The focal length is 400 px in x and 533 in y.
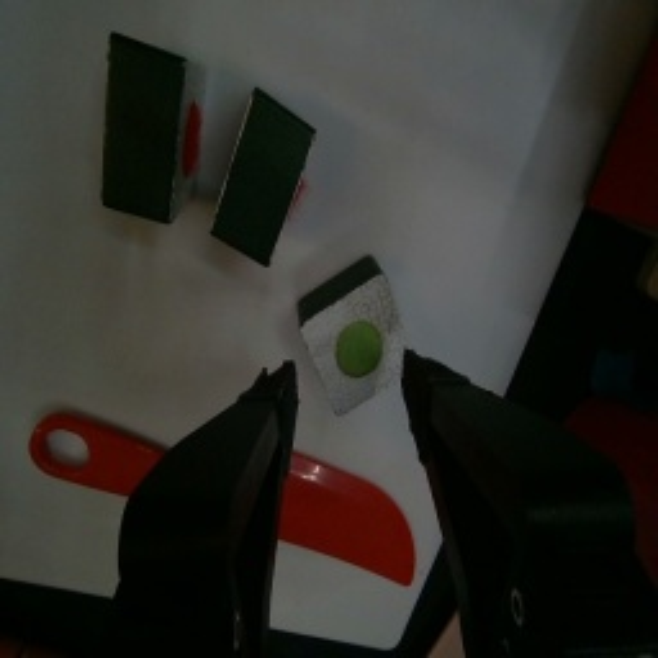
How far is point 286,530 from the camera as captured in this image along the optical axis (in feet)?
0.686

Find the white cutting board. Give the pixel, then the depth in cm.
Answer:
(466, 104), 15.9 cm

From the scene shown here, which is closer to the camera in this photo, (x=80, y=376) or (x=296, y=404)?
(x=296, y=404)

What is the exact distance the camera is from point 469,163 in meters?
0.166

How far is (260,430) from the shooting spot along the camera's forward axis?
3.75 inches

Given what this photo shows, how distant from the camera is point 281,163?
0.403 ft

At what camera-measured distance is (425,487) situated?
0.714 feet

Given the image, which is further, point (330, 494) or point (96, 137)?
point (330, 494)

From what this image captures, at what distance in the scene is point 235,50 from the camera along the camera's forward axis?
0.142 meters

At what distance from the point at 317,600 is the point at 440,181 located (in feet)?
0.608

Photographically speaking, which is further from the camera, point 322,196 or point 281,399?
point 322,196

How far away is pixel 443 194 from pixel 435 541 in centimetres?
14.9

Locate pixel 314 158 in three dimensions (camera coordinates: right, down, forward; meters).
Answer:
(-0.007, -0.050, 0.157)

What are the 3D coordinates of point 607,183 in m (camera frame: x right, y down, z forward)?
(0.116, -0.046, 0.168)

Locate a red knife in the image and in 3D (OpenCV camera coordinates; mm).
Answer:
(322,507), at (-5, 69, 208)

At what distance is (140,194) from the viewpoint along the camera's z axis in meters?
0.118

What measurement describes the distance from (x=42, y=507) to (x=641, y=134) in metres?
0.288

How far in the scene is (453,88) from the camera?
0.157 metres

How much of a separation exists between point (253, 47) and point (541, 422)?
0.424ft
